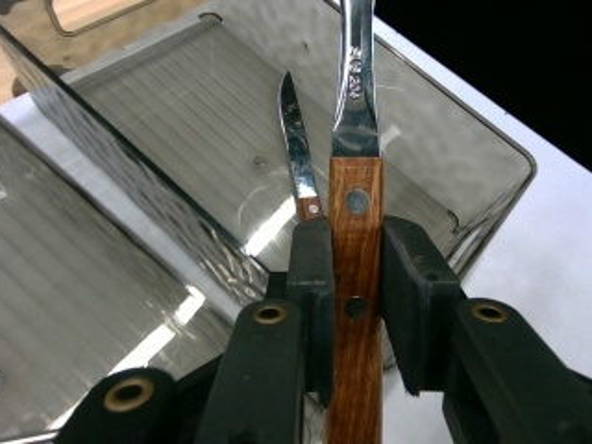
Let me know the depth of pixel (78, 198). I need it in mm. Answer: 238 mm
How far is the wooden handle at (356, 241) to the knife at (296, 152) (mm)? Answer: 193 mm
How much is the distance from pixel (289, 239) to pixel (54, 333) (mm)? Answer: 132 mm
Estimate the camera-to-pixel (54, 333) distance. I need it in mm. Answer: 206 mm
